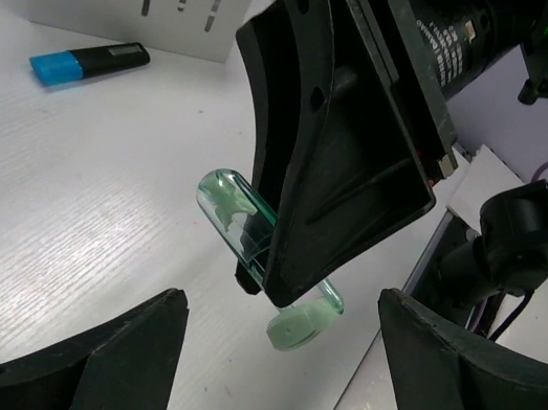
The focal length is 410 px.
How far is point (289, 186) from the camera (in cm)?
15.4
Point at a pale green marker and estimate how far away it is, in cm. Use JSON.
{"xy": [227, 199], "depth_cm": 16.0}
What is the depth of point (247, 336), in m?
0.34
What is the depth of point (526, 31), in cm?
20.4
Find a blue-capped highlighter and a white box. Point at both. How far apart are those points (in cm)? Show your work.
Blue-capped highlighter: at (65, 67), depth ≈ 34.5 cm
White box: at (193, 25), depth ≈ 40.5 cm
Gap in the image plane ≈ 11.6 cm
Depth gap = 40.5 − 34.5 = 6.0 cm
Distance = √(gap in the image plane² + depth gap²) = √(11.6² + 6.0²) = 13.1 cm
